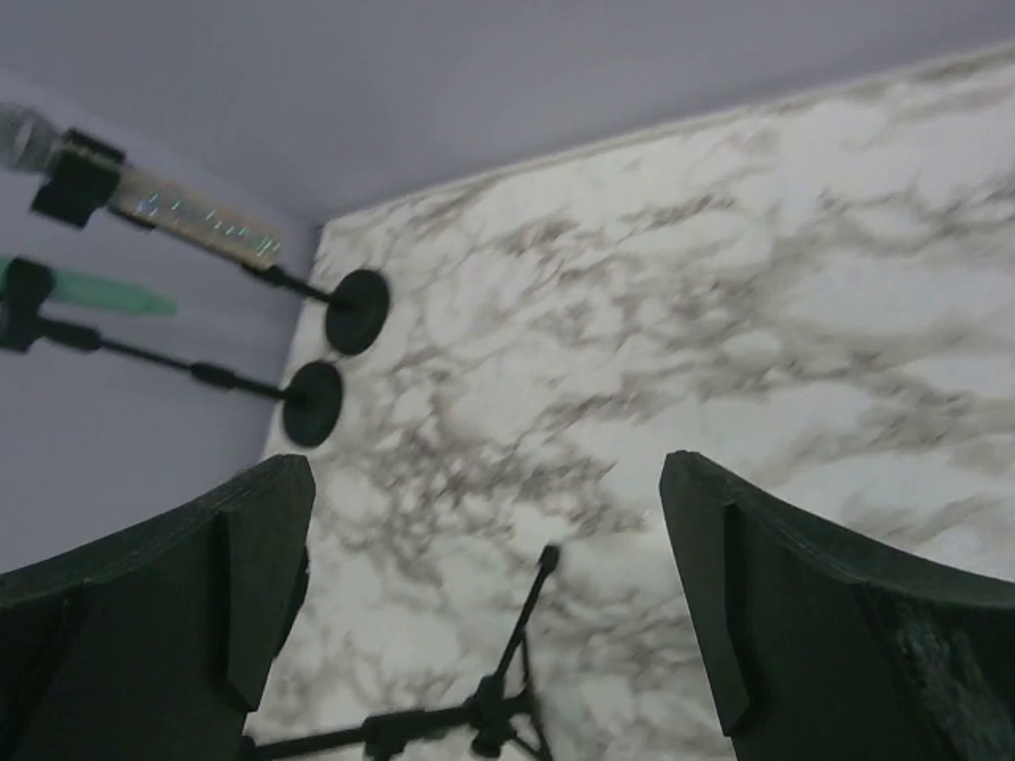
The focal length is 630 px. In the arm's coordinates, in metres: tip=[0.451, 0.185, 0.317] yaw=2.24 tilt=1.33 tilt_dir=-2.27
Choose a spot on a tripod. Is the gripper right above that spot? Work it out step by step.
Tripod: at (487, 712)
Going straight down, the gripper lands at: (826, 564)
Error right in the image ≈ -0.212 m
Error up in the image ≈ -0.084 m
Image right, in the arm's axes = (cos(yaw), sin(yaw)) = (cos(2.24), sin(2.24)) = (-0.620, 0.784)
Image up, in the arm's axes = (-sin(yaw), cos(yaw)) = (-0.784, -0.620)
Move = error right × image right + error up × image up = -0.212 × (-0.620, 0.784) + (-0.084) × (-0.784, -0.620) = (0.197, -0.114) m
Goal = tip + move = (0.451, 0.185) + (0.197, -0.114) = (0.648, 0.071) m
Distance to move = √(0.197² + (-0.114)²) = 0.228 m
Lined up (within 0.02 m)? 0.228 ≥ 0.02, so no
